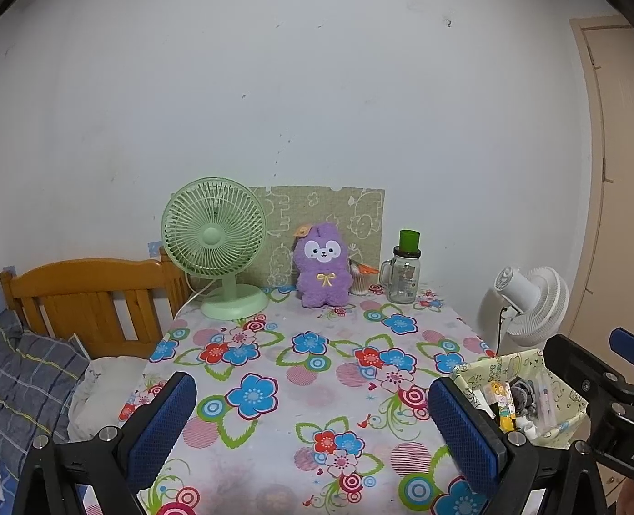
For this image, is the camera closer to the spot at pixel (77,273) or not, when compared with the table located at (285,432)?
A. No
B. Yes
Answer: A
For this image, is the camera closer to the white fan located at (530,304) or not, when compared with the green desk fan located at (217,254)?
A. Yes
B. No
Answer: B
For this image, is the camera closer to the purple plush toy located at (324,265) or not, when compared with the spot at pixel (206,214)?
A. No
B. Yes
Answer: A
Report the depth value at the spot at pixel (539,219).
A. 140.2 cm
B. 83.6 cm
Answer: B
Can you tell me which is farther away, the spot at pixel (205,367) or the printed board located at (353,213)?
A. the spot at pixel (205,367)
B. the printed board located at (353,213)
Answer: B
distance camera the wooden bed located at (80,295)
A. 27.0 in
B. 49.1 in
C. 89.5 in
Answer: A
